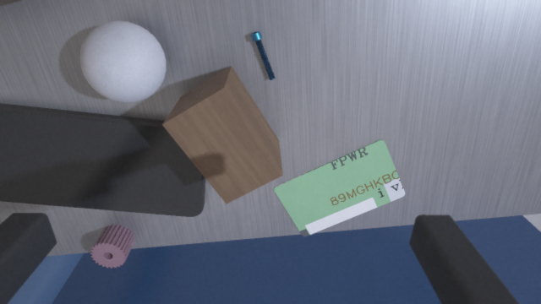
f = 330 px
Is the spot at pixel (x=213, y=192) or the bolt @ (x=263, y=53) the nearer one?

bolt @ (x=263, y=53)

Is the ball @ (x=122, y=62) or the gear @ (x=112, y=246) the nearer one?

ball

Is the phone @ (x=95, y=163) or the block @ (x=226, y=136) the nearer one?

block

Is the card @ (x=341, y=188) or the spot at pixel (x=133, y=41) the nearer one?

spot at pixel (x=133, y=41)

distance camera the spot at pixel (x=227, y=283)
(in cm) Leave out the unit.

68.2

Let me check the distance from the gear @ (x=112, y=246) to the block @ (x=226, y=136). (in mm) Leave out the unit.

136

